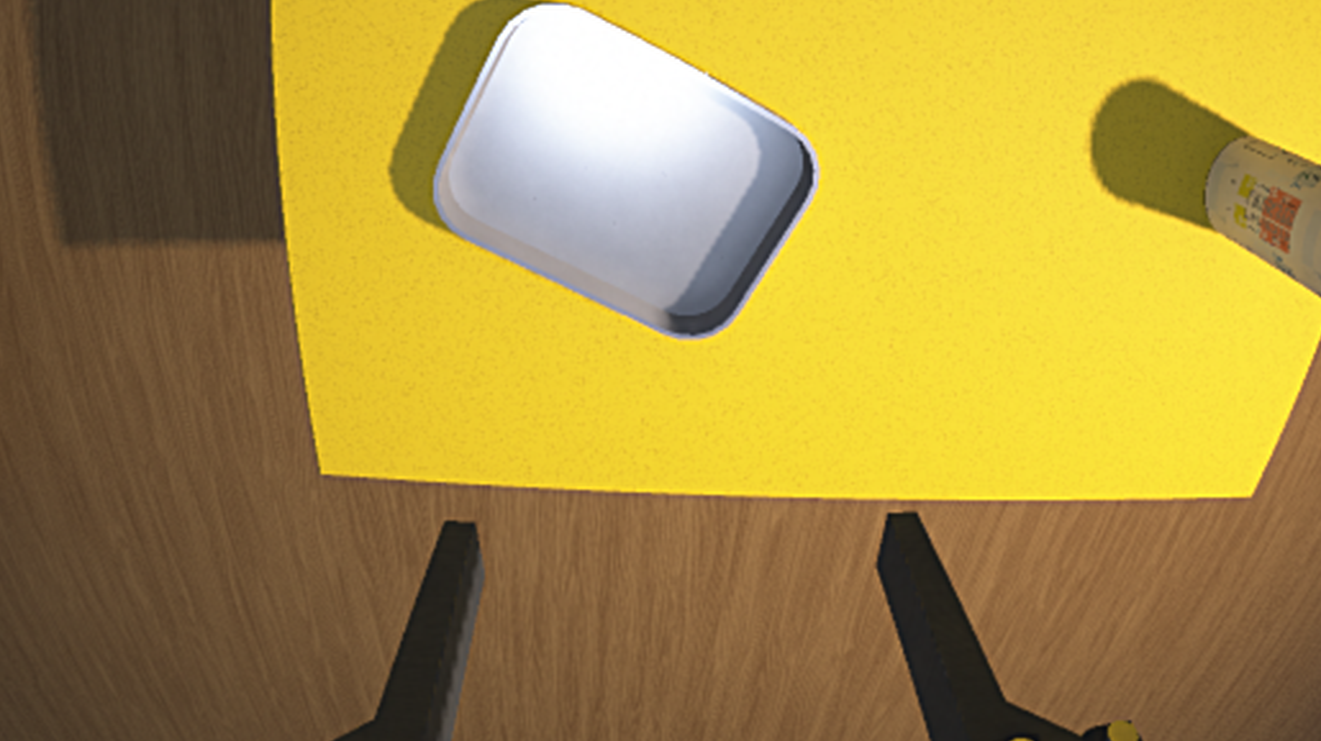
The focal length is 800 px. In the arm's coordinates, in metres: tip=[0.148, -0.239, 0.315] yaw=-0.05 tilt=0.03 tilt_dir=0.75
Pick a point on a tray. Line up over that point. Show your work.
Tray: pixel (624, 173)
Where the gripper would land: (644, 160)
Error right in the image ≈ -0.010 m
Error up in the image ≈ -0.006 m
Image right, in the arm's axes = (cos(yaw), sin(yaw)) = (cos(-0.05), sin(-0.05)) = (0.999, -0.050)
Image up, in the arm's axes = (-sin(yaw), cos(yaw)) = (0.050, 0.999)
Move = error right · image right + error up · image up = -0.010 · (0.999, -0.050) + (-0.006) · (0.050, 0.999) = (-0.010, -0.005) m
New position = tip + move = (0.148, -0.239) + (-0.010, -0.005) = (0.138, -0.244) m
Distance to move = √((-0.010)² + (-0.005)²) = 0.011 m
Lined up to begin with (within 0.02 m)? 0.011 < 0.02, so yes
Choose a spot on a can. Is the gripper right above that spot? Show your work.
Can: pixel (1309, 224)
Where the gripper would land: (644, 160)
Error right in the image ≈ 0.331 m
Error up in the image ≈ 0.011 m (measured parallel to the ground, though from here the point appears below the landing spot)
Image right, in the arm's axes = (cos(yaw), sin(yaw)) = (cos(-0.05), sin(-0.05)) = (0.999, -0.050)
Image up, in the arm's axes = (-sin(yaw), cos(yaw)) = (0.050, 0.999)
Move = error right · image right + error up · image up = 0.331 · (0.999, -0.050) + 0.011 · (0.050, 0.999) = (0.331, -0.006) m
New position = tip + move = (0.148, -0.239) + (0.331, -0.006) = (0.479, -0.245) m
Distance to move = √(0.331² + (-0.006)²) = 0.331 m
Lined up (within 0.02 m)? 0.331 ≥ 0.02, so no
